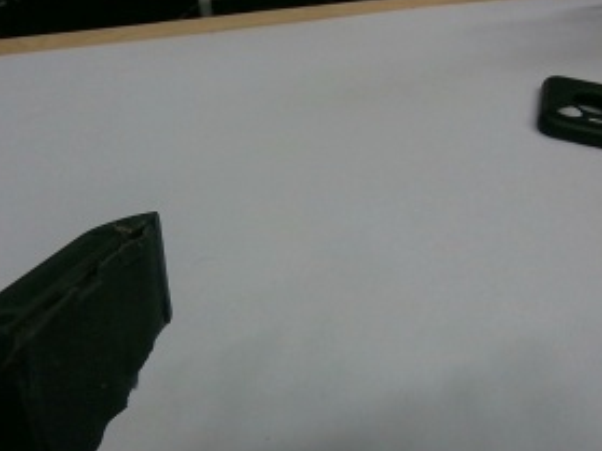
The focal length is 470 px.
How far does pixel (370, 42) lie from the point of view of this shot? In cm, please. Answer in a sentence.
The estimated depth of pixel (370, 42) from the camera is 39.4 centimetres.
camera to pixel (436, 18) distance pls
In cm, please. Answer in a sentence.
Relative to the camera, pixel (436, 18) sits at a depth of 43.8 centimetres.
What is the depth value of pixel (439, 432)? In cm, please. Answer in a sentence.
The distance between the camera and pixel (439, 432) comes out to 15.1 centimetres.
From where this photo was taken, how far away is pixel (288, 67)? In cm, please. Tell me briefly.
The distance from the camera to pixel (288, 67) is 35.7 centimetres.
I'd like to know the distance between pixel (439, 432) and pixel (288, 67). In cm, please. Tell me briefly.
The estimated distance from pixel (288, 67) to pixel (439, 432) is 28.4 centimetres.
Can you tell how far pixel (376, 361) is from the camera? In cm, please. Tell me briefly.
Along the camera's viewing axis, pixel (376, 361) is 17.1 centimetres out.
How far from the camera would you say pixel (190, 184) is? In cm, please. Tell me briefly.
By my estimate, pixel (190, 184) is 25.3 centimetres from the camera.
